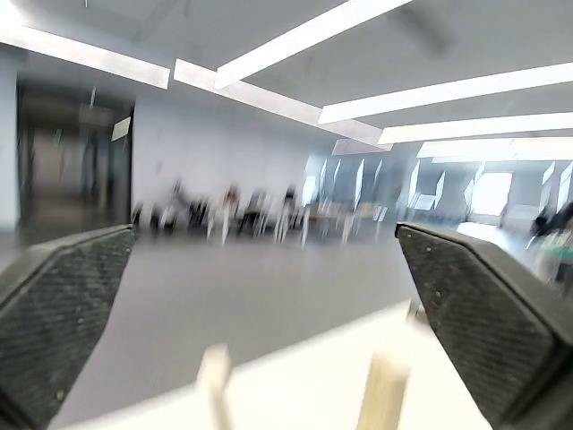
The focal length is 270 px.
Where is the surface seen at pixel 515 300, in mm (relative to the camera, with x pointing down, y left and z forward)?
(14, -43, 51)

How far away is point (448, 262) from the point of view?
69 millimetres

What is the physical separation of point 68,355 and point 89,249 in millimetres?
25

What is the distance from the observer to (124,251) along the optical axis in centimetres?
8.8

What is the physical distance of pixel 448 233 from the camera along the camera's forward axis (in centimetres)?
7.2

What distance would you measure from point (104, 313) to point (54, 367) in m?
0.020

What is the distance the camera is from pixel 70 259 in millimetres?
63

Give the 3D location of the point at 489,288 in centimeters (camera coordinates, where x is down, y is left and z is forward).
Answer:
(1.3, -4.2, 5.6)

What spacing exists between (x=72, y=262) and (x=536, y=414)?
0.326 ft

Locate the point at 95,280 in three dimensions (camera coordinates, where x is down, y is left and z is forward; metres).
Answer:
(0.015, 0.051, 0.073)

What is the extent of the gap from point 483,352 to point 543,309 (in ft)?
0.052

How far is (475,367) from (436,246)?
0.029 meters

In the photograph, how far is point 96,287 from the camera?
0.074m

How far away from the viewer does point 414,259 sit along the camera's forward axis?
0.085 meters

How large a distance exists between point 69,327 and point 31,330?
1.1 centimetres

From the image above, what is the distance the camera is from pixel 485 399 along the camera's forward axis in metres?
0.057

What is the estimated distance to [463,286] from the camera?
63mm

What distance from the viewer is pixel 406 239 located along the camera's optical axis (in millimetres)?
90
